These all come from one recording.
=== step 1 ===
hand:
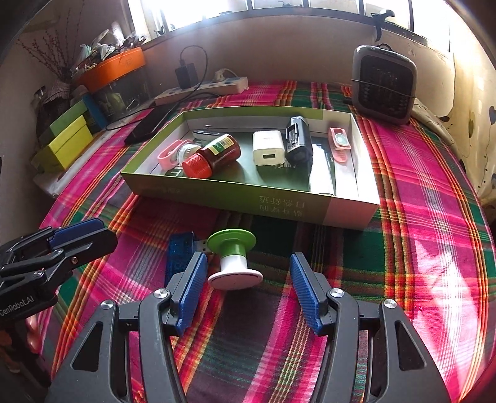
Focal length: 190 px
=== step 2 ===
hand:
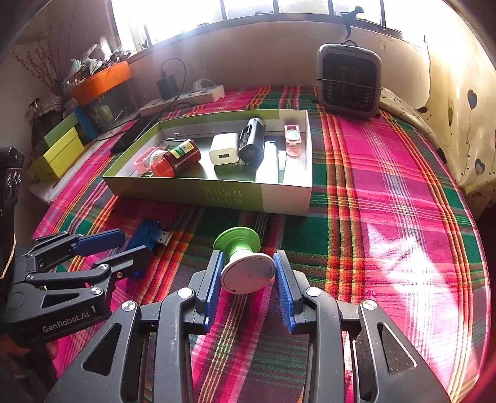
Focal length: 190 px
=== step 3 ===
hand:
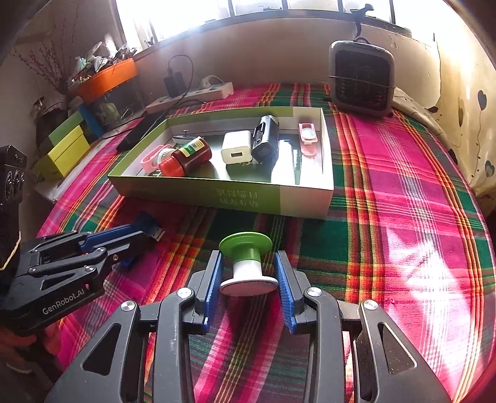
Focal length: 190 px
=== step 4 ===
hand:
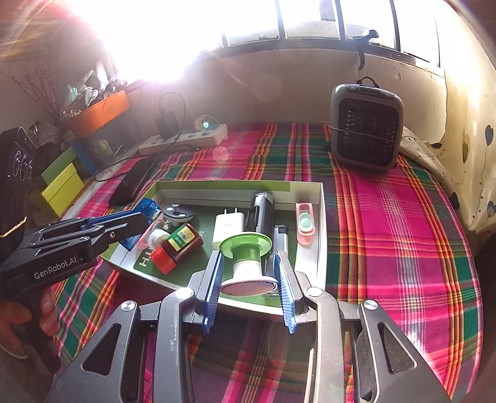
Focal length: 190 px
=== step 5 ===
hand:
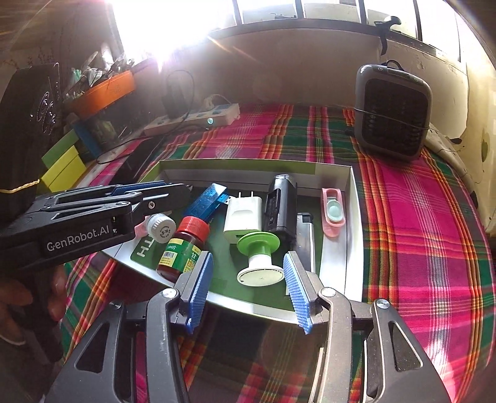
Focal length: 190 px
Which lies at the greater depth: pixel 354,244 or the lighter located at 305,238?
The lighter located at 305,238
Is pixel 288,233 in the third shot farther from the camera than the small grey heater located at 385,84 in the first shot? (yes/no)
No
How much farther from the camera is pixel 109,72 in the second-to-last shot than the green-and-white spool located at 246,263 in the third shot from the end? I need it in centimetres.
30.4 centimeters
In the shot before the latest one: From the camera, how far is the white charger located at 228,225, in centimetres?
20.4 centimeters
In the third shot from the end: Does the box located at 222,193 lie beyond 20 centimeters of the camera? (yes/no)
No
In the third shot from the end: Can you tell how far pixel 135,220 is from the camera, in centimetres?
16.3 centimeters
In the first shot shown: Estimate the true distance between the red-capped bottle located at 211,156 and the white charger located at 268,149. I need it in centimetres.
5.7 centimeters
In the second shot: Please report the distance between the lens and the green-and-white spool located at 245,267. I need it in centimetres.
10.4 centimeters
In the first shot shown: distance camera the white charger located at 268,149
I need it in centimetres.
18.2 centimeters
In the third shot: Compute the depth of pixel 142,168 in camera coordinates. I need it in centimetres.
24.4 centimeters
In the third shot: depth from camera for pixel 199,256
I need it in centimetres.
14.5 centimeters
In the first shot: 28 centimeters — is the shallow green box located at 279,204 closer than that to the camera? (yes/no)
Yes
